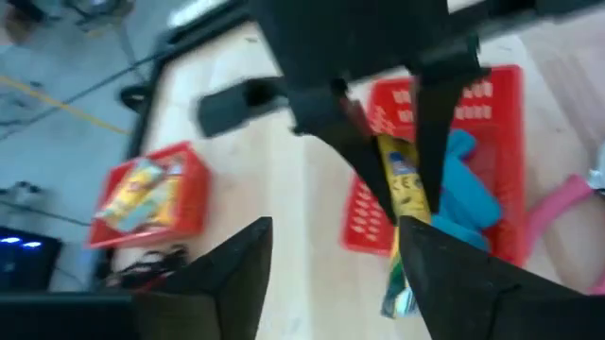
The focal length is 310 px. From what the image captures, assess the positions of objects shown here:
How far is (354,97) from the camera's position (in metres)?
0.349

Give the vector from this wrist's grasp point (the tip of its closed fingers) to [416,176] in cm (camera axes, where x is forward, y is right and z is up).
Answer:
(4.2, 4.5, 1.8)

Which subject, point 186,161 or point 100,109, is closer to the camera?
point 186,161

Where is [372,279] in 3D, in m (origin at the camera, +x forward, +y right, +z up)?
(0.259, 0.058, -0.089)

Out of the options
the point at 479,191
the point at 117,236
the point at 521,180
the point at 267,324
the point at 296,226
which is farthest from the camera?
the point at 117,236

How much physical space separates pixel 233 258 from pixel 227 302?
0.040ft

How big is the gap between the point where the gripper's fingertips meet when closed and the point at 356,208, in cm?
13.5

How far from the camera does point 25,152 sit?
10.277 feet

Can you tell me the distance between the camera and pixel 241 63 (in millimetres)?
489

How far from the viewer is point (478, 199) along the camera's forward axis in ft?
0.729

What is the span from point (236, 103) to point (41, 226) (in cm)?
301.5

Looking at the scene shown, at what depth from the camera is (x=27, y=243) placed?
6.401 ft

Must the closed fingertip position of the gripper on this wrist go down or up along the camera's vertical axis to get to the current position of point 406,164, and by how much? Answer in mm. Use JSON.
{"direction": "up", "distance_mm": 24}

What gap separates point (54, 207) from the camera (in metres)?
2.382

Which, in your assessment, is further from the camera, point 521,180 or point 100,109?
point 100,109

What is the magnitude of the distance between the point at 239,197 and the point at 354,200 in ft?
0.574

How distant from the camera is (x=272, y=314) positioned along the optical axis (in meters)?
0.287

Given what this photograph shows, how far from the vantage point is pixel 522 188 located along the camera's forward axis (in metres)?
0.189

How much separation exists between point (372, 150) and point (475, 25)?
0.068 meters

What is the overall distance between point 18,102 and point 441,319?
16.632 feet

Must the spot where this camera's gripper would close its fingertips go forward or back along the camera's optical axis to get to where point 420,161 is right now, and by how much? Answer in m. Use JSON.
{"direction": "forward", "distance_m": 0.041}

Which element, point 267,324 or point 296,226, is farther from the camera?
point 296,226

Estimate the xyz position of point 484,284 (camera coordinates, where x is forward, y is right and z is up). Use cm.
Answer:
(6.2, 3.7, -2.3)

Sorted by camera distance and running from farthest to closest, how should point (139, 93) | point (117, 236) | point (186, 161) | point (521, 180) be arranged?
point (139, 93) → point (117, 236) → point (186, 161) → point (521, 180)

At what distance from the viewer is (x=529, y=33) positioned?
0.288 m

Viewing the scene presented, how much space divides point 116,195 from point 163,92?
0.883 feet

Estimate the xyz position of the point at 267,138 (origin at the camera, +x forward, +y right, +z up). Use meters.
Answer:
(0.389, -0.047, 0.045)
